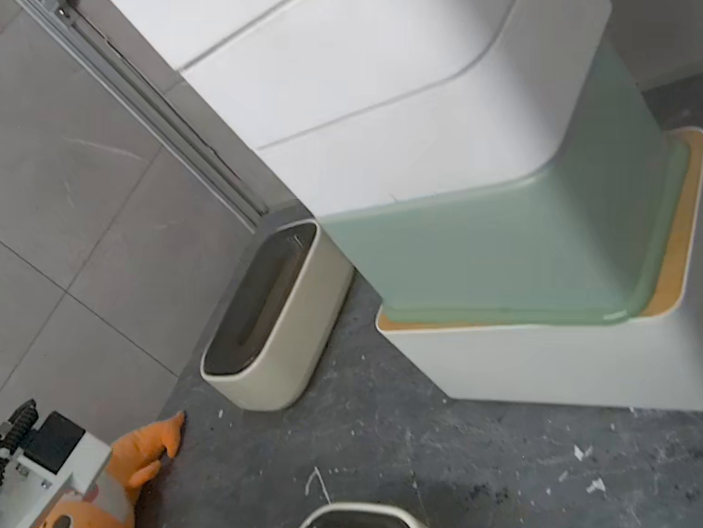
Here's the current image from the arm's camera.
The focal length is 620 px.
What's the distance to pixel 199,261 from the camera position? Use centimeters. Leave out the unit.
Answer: 95.8
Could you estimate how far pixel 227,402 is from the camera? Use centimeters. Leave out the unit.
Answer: 72.0
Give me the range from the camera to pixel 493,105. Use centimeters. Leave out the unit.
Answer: 26.9
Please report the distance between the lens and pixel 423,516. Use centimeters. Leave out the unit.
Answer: 45.7
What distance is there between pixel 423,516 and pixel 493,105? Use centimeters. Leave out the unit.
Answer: 30.1
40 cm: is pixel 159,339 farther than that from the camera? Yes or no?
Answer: Yes
